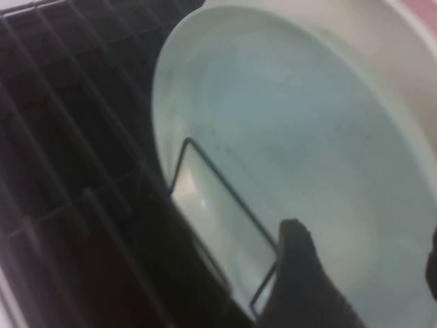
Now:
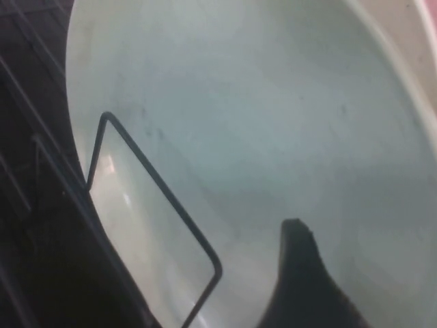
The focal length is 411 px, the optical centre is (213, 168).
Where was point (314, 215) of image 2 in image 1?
[351, 213]
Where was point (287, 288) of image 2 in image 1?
on the gripper
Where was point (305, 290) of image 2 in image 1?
on the gripper
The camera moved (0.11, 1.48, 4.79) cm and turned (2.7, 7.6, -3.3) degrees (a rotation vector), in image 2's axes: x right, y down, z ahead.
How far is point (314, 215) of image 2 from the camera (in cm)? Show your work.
In image 1: (351, 213)
Lens distortion: small
With the camera's turn undone = (351, 213) rotated by (-2.7, -7.6, 3.3) degrees = (290, 237)
Parallax in x = 290 - 314 = -24 px
Pixels from centre = 290 - 213 = 77 px
Depth = (focal length * move right - pixels from centre * move ahead) / parallax = (411 * 0.11 - 77 * 4.79) / (-24) = (45.21 - 368.83) / (-24) = -323.62 / (-24) = 13.5 cm
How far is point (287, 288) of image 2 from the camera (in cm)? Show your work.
In image 1: it moves with the camera, so can't triangulate
Estimated depth ~ 7.8 cm
